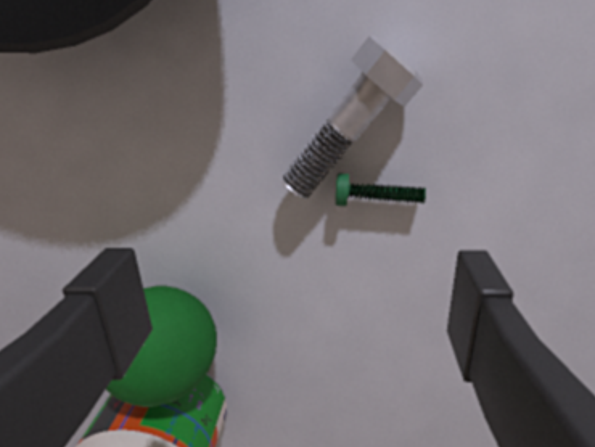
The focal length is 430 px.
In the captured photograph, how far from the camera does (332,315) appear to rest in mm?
235

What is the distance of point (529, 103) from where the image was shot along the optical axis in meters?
0.179

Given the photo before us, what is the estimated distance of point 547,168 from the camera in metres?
0.189

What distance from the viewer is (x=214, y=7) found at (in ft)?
0.589

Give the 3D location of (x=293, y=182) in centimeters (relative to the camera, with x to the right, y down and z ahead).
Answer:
(-0.1, -1.8, 18.7)

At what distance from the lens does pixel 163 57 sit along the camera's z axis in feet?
0.623

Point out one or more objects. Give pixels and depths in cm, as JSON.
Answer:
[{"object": "bolt", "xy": [377, 192], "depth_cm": 19.3}, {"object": "ball", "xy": [169, 349], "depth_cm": 19.3}]

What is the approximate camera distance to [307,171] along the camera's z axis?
18.4cm

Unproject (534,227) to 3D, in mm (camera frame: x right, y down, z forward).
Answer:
(117, 2, 201)

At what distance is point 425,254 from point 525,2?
0.118 metres

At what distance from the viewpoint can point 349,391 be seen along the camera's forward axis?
25.7cm

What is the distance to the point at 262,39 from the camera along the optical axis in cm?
18.2

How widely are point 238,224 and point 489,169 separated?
4.87 inches
